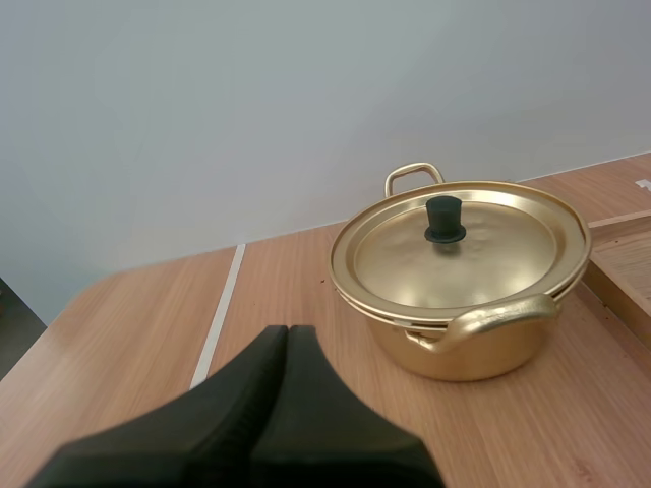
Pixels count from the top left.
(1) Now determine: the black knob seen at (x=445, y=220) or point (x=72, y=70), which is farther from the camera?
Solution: That would be point (x=72, y=70).
